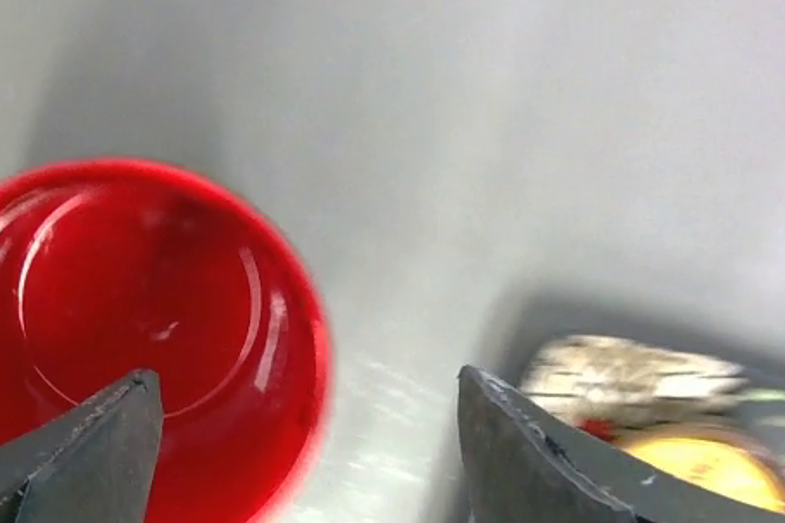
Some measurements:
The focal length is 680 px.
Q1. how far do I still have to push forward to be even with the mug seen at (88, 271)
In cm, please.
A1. The mug seen at (88, 271) is 8.7 cm ahead.

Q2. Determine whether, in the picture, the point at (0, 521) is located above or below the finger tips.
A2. In the picture, the point at (0, 521) is below the finger tips.

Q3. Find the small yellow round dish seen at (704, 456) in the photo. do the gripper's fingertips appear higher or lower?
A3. The gripper's fingertips are higher in the photo.

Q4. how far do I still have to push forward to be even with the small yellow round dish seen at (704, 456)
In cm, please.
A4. The small yellow round dish seen at (704, 456) is 5.9 cm ahead.

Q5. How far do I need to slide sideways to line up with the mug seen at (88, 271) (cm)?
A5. 8.1 cm left to line up with the mug seen at (88, 271).

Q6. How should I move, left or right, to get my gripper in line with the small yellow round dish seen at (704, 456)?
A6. Looks like right.

